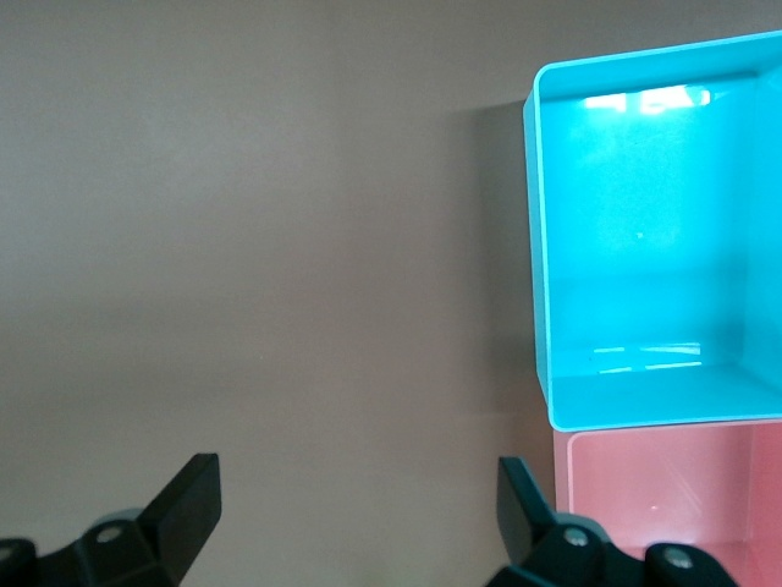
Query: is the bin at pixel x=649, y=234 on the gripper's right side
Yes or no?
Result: yes
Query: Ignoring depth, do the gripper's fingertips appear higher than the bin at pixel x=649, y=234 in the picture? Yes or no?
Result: no
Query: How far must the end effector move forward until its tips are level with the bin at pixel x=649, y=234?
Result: 332 mm
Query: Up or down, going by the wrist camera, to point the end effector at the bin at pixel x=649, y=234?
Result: up
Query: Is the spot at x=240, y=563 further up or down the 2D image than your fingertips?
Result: down
